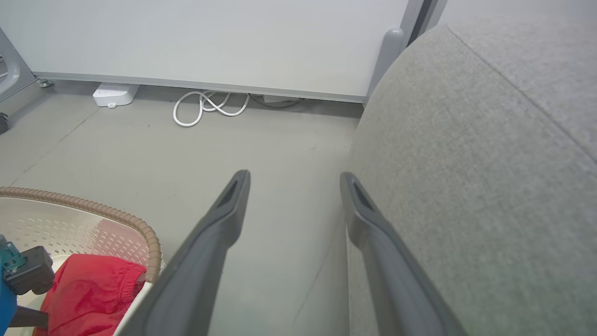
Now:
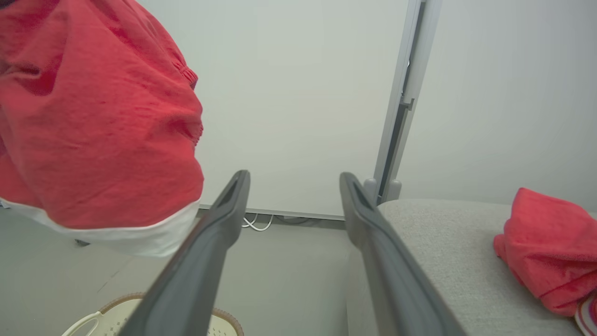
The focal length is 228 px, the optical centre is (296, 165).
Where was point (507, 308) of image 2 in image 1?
out of view
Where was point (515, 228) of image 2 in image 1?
out of view
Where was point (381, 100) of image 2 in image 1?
out of view
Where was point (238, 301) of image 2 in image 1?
[195, 201]
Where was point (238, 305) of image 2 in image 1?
[196, 207]
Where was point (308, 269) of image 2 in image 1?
[295, 164]
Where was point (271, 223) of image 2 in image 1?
[247, 106]
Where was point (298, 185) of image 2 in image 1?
[282, 43]
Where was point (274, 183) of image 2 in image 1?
[243, 40]
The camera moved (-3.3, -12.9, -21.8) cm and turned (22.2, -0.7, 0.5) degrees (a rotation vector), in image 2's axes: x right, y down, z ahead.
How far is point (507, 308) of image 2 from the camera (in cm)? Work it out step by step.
Same point in image 1: out of view, so can't triangulate
Depth ≈ 23.0 cm
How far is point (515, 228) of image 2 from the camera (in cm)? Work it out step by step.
Same point in image 1: out of view, so can't triangulate
Depth ≈ 25.6 cm
